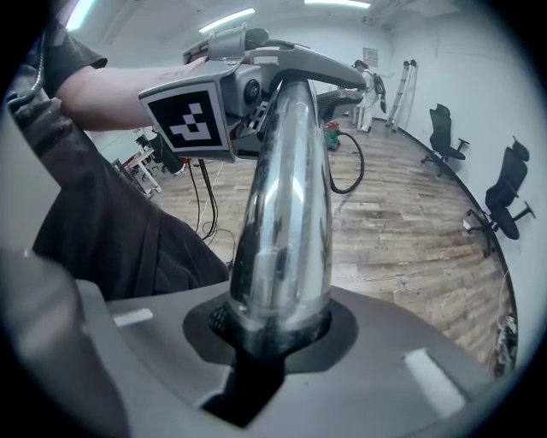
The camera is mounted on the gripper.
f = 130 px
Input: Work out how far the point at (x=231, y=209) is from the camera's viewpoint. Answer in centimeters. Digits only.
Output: 129.5
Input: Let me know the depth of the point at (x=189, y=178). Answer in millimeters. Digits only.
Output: 1977
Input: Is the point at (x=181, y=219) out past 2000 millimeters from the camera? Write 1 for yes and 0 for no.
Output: 0
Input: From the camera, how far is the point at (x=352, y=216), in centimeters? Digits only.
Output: 101.2
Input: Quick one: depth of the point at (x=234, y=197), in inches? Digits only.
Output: 55.4
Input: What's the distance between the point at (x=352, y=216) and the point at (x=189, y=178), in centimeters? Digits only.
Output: 245.6
